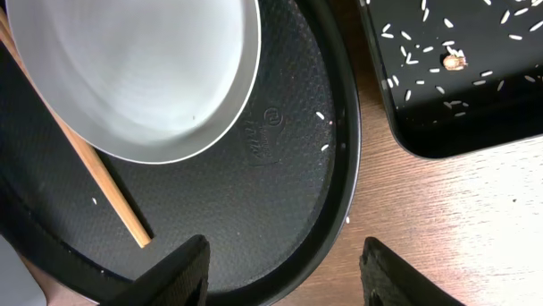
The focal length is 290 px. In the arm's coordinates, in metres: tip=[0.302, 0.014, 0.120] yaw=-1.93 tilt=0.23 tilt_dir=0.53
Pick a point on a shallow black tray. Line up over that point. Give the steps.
Shallow black tray: pixel (521, 112)
Going straight down, the gripper lands at: (314, 144)
Error right in the image ≈ 0.125 m
Error up in the image ≈ 0.030 m
Image right, in the arm's axes = (cos(yaw), sin(yaw)) = (cos(-1.93), sin(-1.93)) = (-0.352, -0.936)
Image up, in the arm's axes = (-sin(yaw), cos(yaw)) = (0.936, -0.352)
Move = error right × image right + error up × image up = 0.125 × (-0.352, -0.936) + 0.030 × (0.936, -0.352) = (-0.016, -0.128) m
Target = tip + move = (0.302, 0.014) + (-0.016, -0.128) = (0.286, -0.114) m
Length of the move = √((-0.016)² + (-0.128)²) = 0.129 m
Lined up to begin with (within 0.02 m)? 0.129 ≥ 0.02, so no
